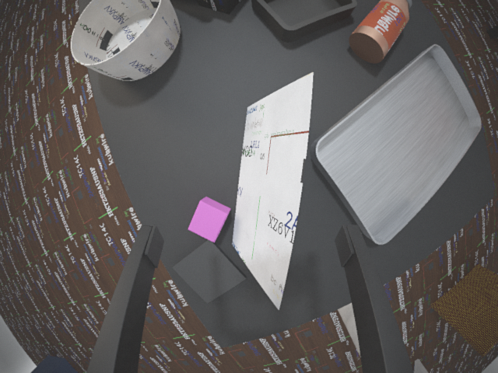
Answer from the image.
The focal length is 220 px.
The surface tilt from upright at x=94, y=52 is 4°.
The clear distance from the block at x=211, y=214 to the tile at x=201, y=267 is 0.3 inches.
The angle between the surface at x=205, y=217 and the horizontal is 0°.
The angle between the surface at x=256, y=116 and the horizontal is 68°.
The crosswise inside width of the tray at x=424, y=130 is 5.3 inches.
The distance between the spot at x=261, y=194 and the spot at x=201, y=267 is 5.1 inches.
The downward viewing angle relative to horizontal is 83°.
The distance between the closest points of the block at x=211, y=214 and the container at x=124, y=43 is 6.4 inches.
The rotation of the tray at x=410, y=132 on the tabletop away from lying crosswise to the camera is 39°.
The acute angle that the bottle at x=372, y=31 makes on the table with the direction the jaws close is 52°.
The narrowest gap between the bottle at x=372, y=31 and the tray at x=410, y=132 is 0.9 inches.
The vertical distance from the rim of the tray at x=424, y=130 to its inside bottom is 1.0 inches.
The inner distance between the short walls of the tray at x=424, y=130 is 10.1 inches.
